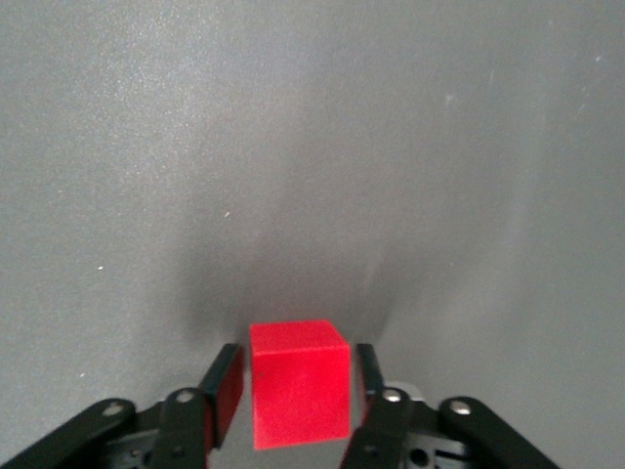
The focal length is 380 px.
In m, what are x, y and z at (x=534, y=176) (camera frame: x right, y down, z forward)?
(0.103, -0.028, 0.176)

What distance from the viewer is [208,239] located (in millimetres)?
150

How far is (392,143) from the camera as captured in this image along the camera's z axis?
0.162 meters

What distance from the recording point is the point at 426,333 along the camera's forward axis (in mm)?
170

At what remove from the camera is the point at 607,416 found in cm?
19.1

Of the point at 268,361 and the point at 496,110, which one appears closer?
the point at 268,361

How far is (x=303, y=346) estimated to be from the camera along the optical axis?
0.427 ft

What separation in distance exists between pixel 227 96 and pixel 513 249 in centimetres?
14.4

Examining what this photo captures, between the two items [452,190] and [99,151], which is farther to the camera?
[452,190]

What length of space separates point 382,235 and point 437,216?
0.090ft

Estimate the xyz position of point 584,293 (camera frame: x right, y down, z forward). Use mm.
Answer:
(133, 28, 184)

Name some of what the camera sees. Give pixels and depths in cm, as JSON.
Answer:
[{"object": "red cube", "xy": [300, 384], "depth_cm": 12.7}]

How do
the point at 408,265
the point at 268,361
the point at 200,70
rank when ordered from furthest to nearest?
the point at 408,265, the point at 200,70, the point at 268,361

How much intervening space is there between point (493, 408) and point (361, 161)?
5.24 inches

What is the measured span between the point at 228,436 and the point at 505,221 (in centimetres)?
15.6

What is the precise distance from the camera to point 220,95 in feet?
0.486

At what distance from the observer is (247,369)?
160 millimetres

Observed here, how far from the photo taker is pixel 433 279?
169 mm
